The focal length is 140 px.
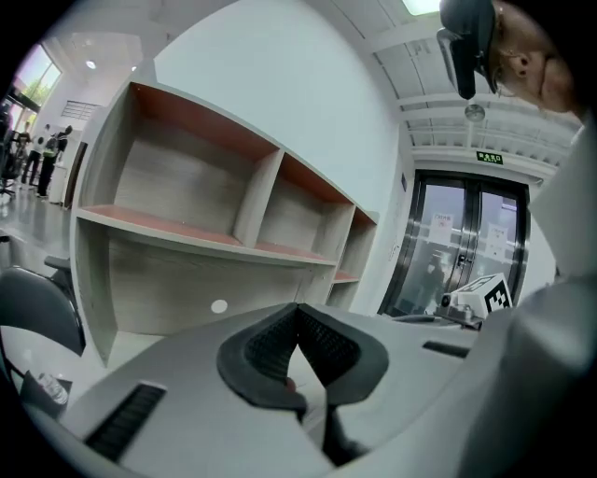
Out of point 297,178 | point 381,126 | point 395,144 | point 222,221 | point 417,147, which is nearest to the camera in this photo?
point 222,221

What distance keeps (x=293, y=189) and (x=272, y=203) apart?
0.087 m

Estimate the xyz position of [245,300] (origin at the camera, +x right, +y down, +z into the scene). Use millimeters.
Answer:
(-171, 213, 426)

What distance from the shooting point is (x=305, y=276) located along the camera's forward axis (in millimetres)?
548

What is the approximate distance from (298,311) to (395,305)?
251.4 cm

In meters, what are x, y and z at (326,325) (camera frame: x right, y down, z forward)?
(0.017, 0.053, 0.073)

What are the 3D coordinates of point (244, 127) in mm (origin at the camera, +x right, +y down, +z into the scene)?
(-92, -189, 200)

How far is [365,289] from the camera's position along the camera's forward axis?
3.803 feet

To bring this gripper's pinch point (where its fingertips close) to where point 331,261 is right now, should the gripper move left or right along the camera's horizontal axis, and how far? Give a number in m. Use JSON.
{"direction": "right", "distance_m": 0.101}

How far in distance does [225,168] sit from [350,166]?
0.566m

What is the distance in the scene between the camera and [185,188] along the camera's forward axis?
0.264 m

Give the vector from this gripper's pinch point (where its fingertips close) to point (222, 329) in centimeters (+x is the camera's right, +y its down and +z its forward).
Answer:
(-5.0, -0.1, -4.5)

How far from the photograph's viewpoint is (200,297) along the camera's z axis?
1.092 feet

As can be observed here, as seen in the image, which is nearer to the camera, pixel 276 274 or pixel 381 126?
pixel 276 274

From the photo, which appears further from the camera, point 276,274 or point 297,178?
point 276,274

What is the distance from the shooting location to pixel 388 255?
4.902 feet

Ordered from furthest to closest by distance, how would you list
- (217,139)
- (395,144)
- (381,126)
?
(395,144), (381,126), (217,139)

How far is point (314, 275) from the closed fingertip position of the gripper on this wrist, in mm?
420

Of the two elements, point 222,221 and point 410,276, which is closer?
point 222,221

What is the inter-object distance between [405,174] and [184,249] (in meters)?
2.153

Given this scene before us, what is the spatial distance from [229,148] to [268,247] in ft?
0.872

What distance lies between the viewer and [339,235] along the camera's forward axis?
18.68 inches

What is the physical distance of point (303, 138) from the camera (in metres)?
0.427

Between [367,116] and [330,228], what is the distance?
2.584 feet

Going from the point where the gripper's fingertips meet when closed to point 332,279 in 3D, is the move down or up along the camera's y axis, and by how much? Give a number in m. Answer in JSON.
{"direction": "down", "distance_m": 0.096}

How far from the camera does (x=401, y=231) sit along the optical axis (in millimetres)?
1727

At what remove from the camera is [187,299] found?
1.020ft
